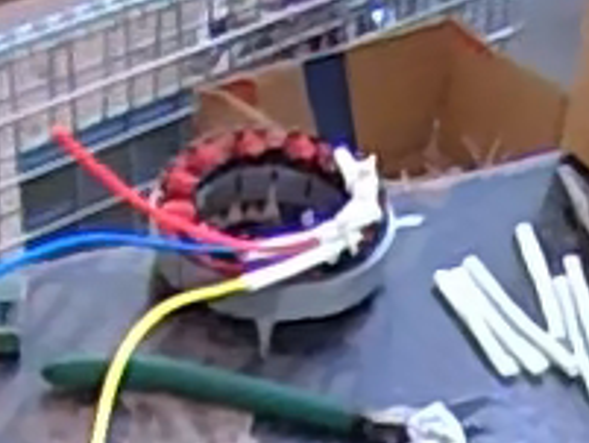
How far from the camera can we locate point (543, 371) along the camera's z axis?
0.576m

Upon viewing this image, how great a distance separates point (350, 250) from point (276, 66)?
0.737 m

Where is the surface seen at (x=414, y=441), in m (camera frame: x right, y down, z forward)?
(0.039, 0.071, 0.533)

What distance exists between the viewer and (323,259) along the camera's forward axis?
0.564 m

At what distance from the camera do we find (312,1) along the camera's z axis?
4.431ft

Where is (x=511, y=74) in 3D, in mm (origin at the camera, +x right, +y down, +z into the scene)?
(174, -117, 1330)

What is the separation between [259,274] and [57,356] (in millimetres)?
75

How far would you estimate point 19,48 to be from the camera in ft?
3.641

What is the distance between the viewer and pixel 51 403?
1.809 feet

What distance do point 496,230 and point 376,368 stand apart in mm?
92

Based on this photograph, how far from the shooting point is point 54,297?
59.5 cm

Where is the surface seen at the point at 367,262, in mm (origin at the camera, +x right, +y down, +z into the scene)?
(26, 14, 581)

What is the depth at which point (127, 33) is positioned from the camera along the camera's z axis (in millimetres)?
1192

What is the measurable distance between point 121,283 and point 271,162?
0.075 metres

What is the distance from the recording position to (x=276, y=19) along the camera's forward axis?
52.34 inches

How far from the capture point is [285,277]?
56.0 cm
